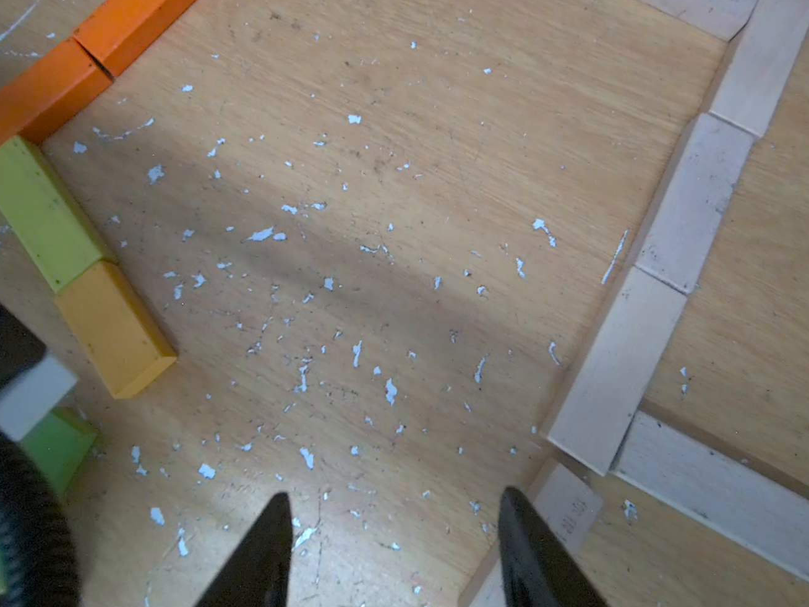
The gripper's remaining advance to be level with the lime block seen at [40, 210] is 5.8 in.
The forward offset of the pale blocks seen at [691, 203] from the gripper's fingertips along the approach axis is 5.5 in.
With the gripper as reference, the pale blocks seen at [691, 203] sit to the right.
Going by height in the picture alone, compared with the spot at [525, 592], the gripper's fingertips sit higher.
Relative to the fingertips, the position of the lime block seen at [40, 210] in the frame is higher.
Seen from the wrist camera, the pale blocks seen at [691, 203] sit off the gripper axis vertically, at 1.0 in up.
